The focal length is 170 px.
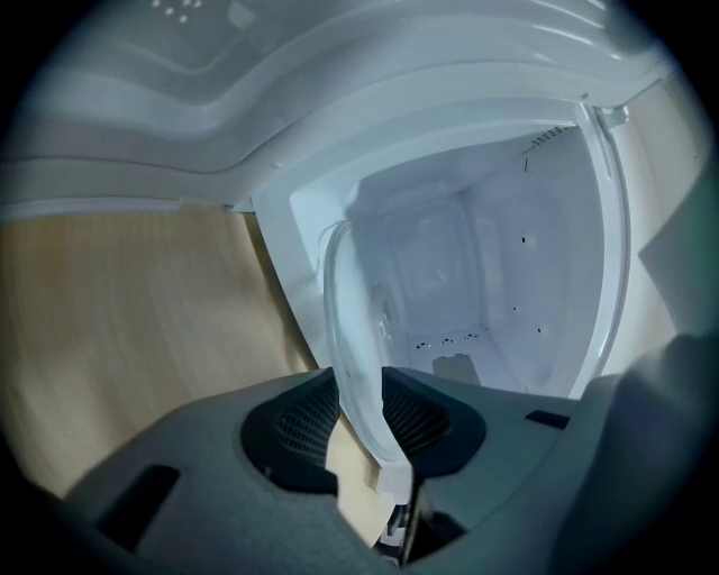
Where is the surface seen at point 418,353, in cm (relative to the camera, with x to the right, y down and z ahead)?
(12.4, 14.2, 33.2)

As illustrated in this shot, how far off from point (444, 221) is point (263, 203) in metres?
0.302

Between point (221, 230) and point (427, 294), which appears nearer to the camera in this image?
point (221, 230)

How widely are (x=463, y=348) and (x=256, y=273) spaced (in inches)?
14.15

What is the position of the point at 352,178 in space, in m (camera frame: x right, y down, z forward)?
(-0.004, -0.063, 0.089)

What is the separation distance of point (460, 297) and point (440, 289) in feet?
0.147

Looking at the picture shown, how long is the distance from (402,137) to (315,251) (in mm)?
77

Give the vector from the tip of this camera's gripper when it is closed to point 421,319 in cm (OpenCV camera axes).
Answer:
(13.0, 2.2, 25.1)

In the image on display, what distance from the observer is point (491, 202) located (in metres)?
0.192

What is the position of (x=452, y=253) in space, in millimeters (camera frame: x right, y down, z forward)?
(179, -63, 301)

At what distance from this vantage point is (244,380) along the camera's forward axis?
8.1 cm

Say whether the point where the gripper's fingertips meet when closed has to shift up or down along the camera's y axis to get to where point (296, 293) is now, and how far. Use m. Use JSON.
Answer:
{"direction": "up", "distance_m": 0.048}

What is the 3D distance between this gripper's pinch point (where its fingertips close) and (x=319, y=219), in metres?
0.107

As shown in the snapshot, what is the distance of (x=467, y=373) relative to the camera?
0.236 metres

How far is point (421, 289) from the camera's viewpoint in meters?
0.343

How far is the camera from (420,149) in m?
0.072

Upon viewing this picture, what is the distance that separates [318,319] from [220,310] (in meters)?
0.058

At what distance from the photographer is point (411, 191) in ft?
0.790

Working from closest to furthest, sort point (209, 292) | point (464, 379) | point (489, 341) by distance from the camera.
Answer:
point (209, 292) < point (464, 379) < point (489, 341)

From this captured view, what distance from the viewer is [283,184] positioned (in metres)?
0.078

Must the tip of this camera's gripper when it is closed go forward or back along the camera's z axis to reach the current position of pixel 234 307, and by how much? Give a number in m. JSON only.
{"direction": "back", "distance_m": 0.023}

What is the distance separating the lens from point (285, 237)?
0.092 m

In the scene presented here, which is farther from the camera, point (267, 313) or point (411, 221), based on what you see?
point (411, 221)

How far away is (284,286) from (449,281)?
31.7 centimetres

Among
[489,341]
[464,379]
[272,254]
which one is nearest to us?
[272,254]

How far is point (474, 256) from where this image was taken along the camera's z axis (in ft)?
0.951

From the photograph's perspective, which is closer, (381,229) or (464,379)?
(464,379)
